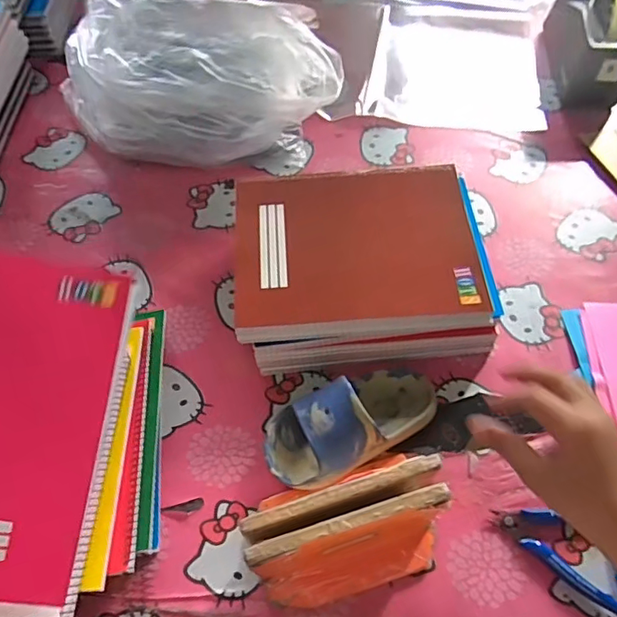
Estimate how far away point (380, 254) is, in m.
0.53
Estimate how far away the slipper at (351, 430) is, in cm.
49.7
